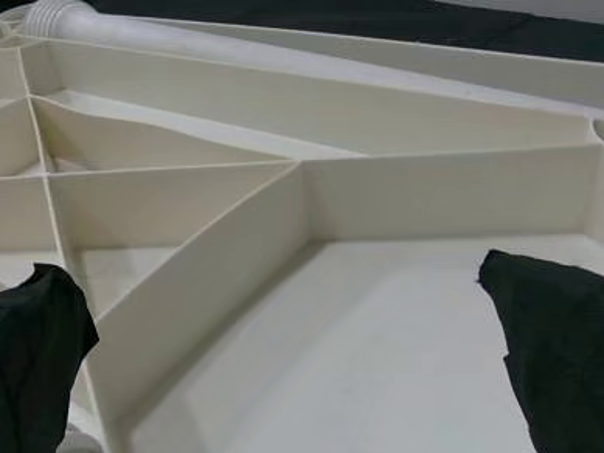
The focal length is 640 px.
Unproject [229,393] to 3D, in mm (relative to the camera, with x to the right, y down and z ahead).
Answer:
(-21, 48, 180)

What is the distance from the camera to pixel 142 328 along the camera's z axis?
185 millimetres

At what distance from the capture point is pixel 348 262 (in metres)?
0.221

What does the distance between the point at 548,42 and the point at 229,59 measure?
8.18 inches

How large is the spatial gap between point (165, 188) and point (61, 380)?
0.476ft

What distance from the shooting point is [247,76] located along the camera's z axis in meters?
0.309

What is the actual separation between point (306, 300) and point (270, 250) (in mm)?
22

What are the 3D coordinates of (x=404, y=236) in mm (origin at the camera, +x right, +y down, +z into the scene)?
(36, 4, 231)

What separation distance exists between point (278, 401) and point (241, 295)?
0.046m

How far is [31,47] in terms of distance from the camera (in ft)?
1.269

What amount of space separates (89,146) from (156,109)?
0.214ft

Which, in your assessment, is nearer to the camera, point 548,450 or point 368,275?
point 548,450

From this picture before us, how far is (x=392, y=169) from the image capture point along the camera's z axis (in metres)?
0.221

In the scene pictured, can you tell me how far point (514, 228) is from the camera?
0.740 feet

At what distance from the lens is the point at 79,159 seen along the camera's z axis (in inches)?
11.71

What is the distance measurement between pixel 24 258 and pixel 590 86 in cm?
23.2

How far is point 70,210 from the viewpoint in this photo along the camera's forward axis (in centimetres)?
23.2

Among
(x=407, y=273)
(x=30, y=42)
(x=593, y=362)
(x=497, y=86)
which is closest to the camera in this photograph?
(x=593, y=362)

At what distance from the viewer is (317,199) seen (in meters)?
0.225

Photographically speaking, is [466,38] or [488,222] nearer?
[488,222]

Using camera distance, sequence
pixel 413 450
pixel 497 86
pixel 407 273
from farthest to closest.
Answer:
pixel 497 86
pixel 407 273
pixel 413 450

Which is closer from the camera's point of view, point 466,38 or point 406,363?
point 406,363

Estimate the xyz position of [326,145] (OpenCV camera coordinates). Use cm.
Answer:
(1.1, -3.8, 29.3)
